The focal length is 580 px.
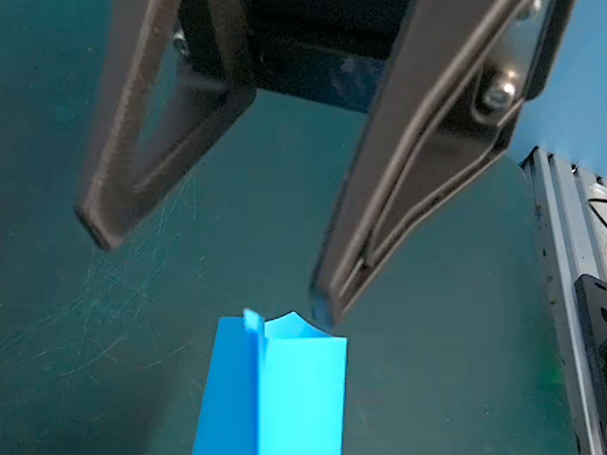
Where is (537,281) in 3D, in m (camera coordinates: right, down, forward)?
(0.180, 0.040, 0.460)

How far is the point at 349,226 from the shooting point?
0.105 m

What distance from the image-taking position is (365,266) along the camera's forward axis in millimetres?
114

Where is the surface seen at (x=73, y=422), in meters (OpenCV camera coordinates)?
(-0.103, 0.082, 0.248)

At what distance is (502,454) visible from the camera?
0.328 metres

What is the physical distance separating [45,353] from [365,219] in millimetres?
216

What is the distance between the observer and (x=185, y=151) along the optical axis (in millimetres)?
141

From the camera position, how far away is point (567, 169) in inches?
23.61

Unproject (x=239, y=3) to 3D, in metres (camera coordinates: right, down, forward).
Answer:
(-0.017, -0.052, 0.144)

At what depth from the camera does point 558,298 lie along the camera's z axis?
1.473 feet

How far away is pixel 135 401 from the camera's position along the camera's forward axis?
10.44 inches

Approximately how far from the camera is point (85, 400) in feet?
0.843

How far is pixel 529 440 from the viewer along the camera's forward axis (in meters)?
0.343

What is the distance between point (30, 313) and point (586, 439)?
32.7 cm
